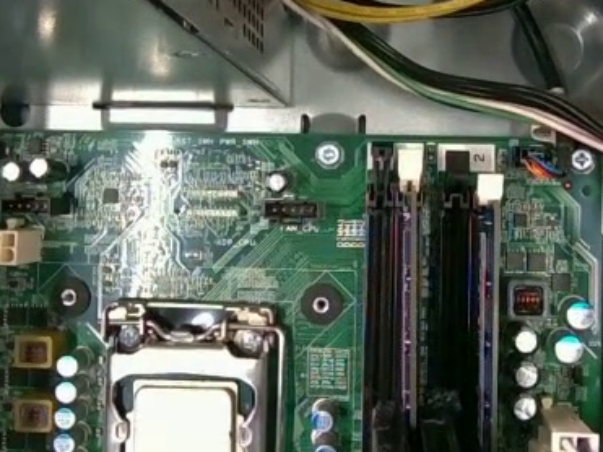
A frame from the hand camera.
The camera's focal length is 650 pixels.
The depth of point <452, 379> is 0.17 m.
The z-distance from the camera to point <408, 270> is 0.17 m.
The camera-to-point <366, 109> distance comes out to 0.19 m.
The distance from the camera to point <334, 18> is 0.17 m.
